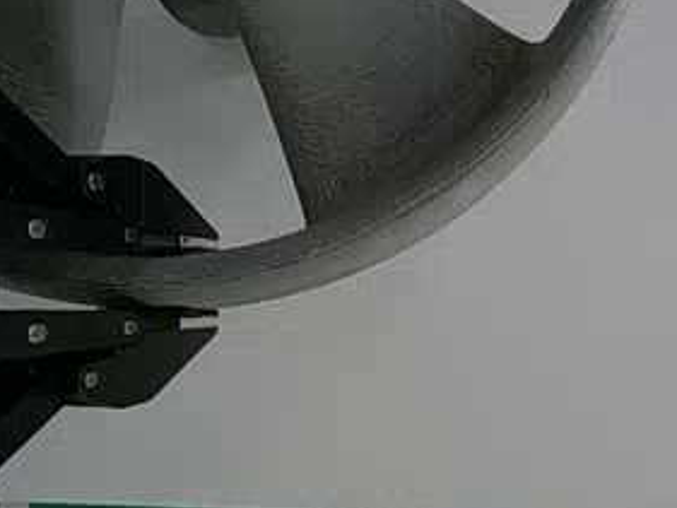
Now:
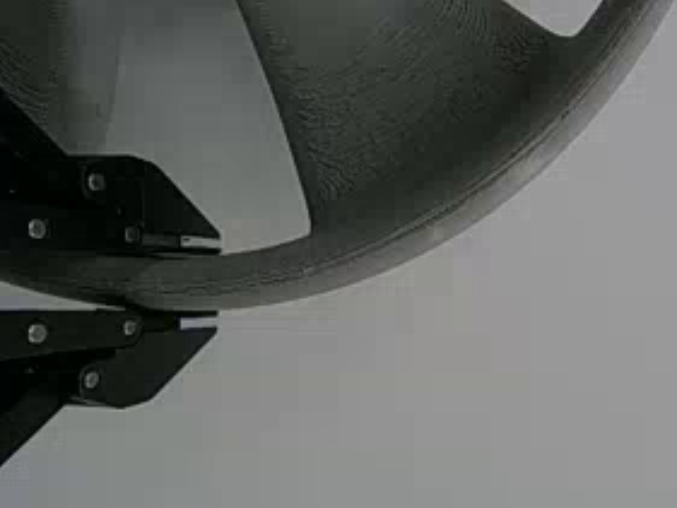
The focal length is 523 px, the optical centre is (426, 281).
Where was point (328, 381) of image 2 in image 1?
[309, 355]
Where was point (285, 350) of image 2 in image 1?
[277, 330]
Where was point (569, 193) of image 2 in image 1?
[493, 215]
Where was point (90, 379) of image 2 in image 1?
on the gripper
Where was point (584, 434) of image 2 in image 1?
[503, 398]
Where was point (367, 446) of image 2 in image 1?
[338, 404]
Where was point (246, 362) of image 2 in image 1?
[247, 339]
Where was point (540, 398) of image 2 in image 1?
[470, 370]
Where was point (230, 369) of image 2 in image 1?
[235, 344]
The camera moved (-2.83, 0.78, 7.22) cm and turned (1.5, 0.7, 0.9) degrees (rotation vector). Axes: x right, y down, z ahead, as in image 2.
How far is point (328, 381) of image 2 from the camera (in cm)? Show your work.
Same point in image 1: (309, 355)
Lens distortion: small
Corrected for the turn = (309, 355) rotated by (-1.5, -0.7, -0.9) degrees = (303, 371)
Parallax in x = 303 - 328 = -25 px
Pixels from centre = 303 - 426 = -123 px
Depth = (focal length · move right - pixels from centre · move ahead) / parallax = (523 · (-2.83) - (-123) · 7.22) / (-25) = (-1480.09 - (-888.06)) / (-25) = -592.03 / (-25) = 23.7 cm
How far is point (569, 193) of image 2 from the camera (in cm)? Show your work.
Same point in image 1: (493, 215)
Lens distortion: small
Corrected for the turn = (493, 215) rotated by (-1.5, -0.7, -0.9) degrees = (485, 228)
Parallax in x = 485 - 569 = -84 px
Pixels from centre = 485 - 426 = 59 px
Depth = (focal length · move right - pixels from centre · move ahead) / parallax = (523 · (-2.83) - 59 · 7.22) / (-84) = (-1480.09 - 425.98) / (-84) = -1906.07 / (-84) = 22.7 cm
